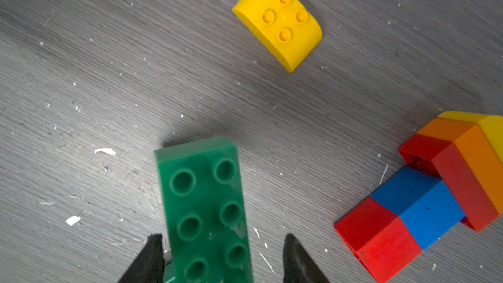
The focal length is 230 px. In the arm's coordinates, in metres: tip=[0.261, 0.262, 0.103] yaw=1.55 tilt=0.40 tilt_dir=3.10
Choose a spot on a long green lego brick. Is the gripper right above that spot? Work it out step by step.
Long green lego brick: pixel (208, 278)
Going straight down, the gripper lands at: (230, 245)
Gap right in the image ≈ -0.009 m
Gap up in the image ≈ -0.010 m
Image right, in the arm's axes = (cos(yaw), sin(yaw)) = (cos(1.55), sin(1.55)) = (0.021, 1.000)
Image up, in the arm's axes = (-sin(yaw), cos(yaw)) = (-1.000, 0.021)
Move = gap right * image right + gap up * image up = -0.009 * (0.021, 1.000) + (-0.010) * (-1.000, 0.021) = (0.010, -0.009) m
Goal = tip + move = (0.261, 0.262) + (0.010, -0.009) = (0.271, 0.253) m
Length of the move = sqrt(0.010^2 + (-0.009)^2) = 0.013 m
Lined up (within 0.02 m)? 0.013 < 0.02, so yes
